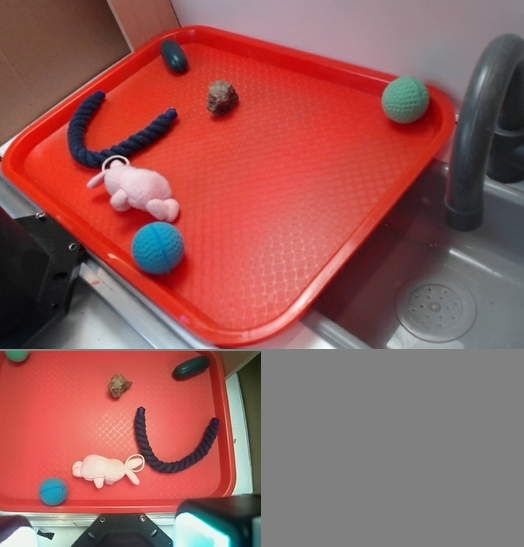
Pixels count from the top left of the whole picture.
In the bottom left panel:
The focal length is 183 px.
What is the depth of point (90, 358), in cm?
31.1
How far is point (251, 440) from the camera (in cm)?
30.3
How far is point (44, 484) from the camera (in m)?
0.257
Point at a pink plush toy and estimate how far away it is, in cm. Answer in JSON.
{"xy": [103, 470], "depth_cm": 26.3}
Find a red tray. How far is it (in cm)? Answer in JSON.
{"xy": [51, 417], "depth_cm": 29.8}
